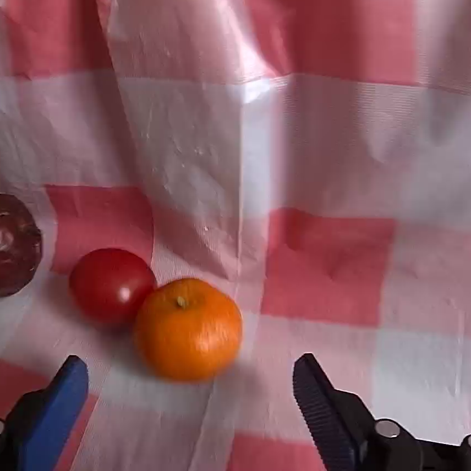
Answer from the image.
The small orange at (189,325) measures 3.9 cm across.
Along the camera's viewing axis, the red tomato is 13.5 cm out.
